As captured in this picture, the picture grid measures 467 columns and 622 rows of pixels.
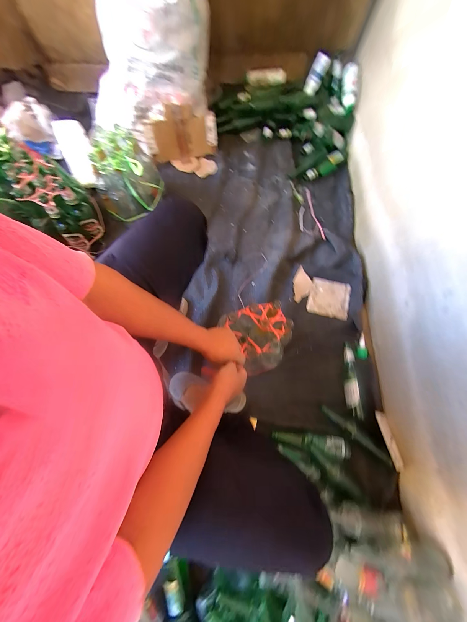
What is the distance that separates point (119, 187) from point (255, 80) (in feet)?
2.991

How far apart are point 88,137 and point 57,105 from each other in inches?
17.54

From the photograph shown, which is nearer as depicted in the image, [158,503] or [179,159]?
[158,503]

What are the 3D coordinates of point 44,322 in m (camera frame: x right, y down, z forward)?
(-0.187, 0.011, 0.214)

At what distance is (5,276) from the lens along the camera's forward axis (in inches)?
7.58

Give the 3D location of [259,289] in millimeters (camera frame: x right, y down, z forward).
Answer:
(112, -92, 919)

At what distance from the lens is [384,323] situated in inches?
31.09

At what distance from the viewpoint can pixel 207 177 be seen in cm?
103.9

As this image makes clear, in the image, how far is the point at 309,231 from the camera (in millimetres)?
986

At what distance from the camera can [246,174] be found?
1037 millimetres

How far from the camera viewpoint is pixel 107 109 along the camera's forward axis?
990mm

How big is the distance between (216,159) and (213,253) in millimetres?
549

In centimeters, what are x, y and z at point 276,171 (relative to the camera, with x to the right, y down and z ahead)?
(21.8, -69.7, 108.3)

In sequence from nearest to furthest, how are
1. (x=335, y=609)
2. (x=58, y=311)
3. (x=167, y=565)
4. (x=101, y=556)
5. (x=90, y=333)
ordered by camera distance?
(x=101, y=556) < (x=58, y=311) < (x=90, y=333) < (x=335, y=609) < (x=167, y=565)

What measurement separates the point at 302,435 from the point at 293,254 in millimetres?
687

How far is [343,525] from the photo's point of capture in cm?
58.2

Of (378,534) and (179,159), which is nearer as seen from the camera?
(378,534)

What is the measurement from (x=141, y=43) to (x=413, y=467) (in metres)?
1.661

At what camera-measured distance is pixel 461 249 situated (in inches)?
21.80

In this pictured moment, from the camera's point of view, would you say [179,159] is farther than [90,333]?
Yes

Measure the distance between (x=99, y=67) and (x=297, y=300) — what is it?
1.359m

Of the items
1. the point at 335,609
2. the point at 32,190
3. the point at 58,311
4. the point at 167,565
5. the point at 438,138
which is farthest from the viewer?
the point at 438,138

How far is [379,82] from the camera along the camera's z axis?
0.961 m
